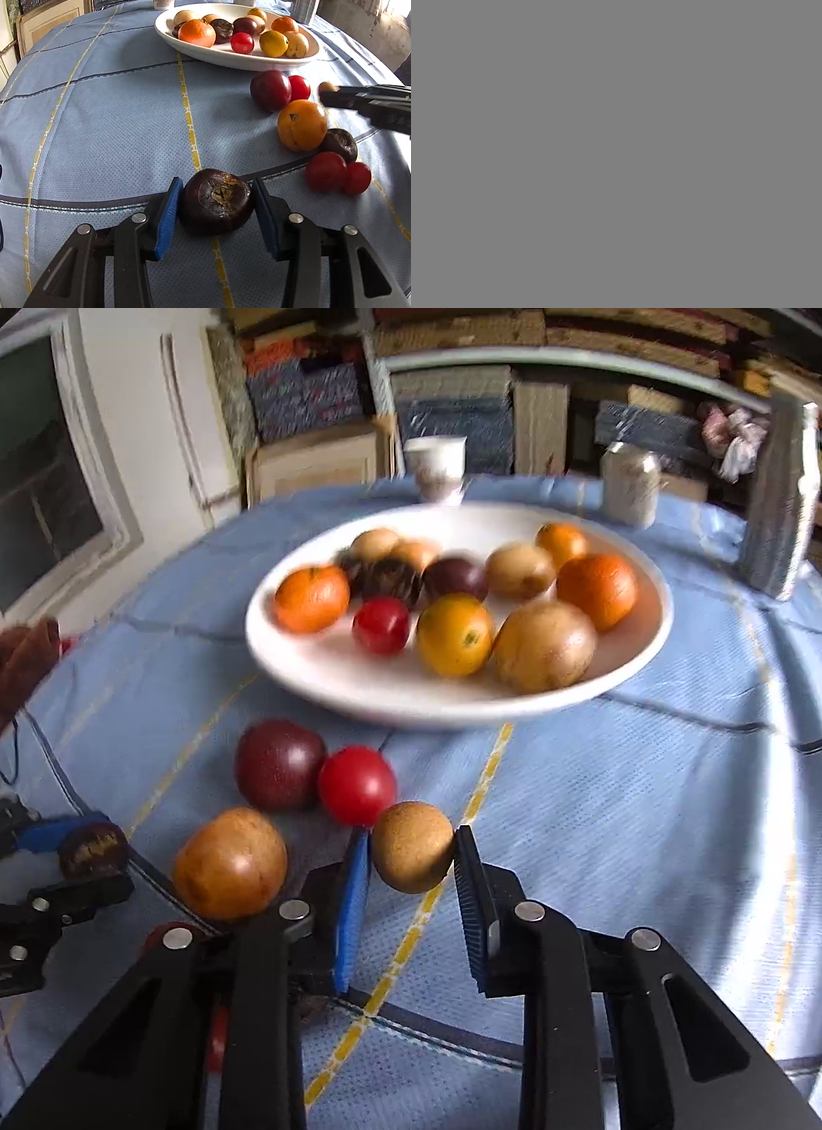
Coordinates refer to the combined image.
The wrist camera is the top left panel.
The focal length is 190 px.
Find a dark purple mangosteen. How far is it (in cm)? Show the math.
Location: (216, 201)
Edge pixels: (179, 198), (254, 208)
Span in the image = √((254 − 179)² + (208 − 198)²) = 76 px
Actual span ≈ 4.4 cm
Distance from the camera = focal length × actual span / span in the image = 190 × 4.4 / 76 = 11.0 cm
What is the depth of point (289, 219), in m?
0.074
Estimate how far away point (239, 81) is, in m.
0.210
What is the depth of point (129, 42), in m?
0.261
